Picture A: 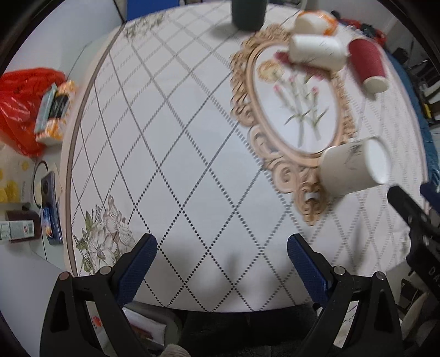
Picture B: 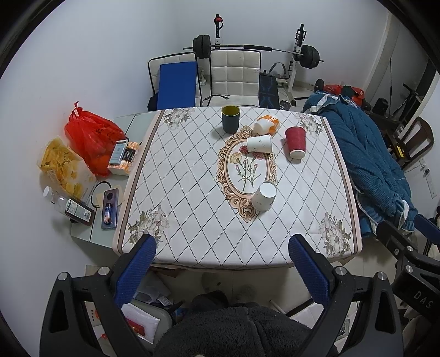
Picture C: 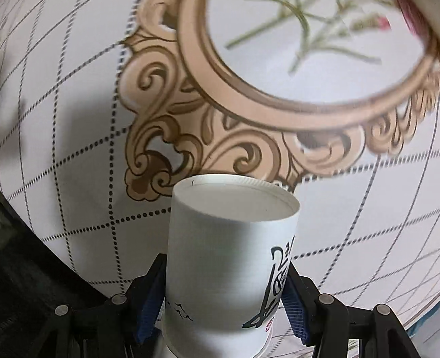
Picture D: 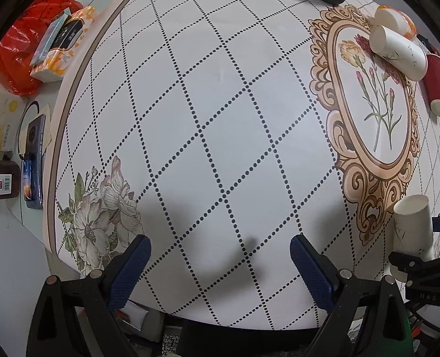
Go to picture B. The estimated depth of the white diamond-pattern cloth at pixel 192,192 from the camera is 22.7 inches.
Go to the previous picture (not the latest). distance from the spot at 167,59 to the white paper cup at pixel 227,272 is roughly 3.7 inches
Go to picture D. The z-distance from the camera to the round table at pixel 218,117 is 6.4 inches.
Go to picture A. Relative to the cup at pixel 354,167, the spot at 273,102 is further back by 3.1 inches.
